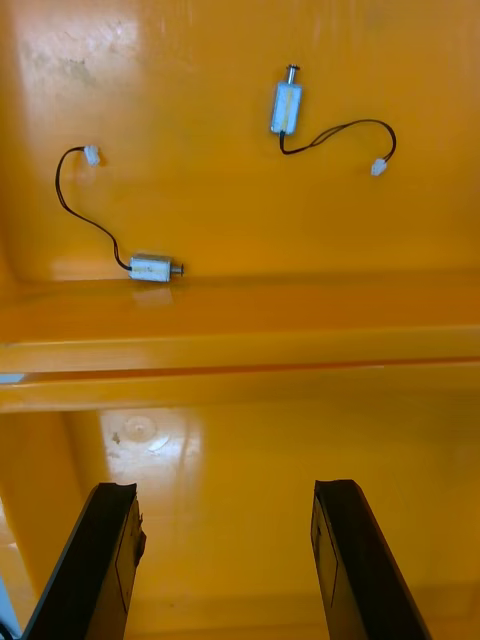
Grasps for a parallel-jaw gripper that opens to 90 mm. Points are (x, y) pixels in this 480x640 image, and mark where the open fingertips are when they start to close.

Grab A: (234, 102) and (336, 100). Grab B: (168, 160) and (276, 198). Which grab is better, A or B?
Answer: A

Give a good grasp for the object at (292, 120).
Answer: [[249, 109], [320, 115]]

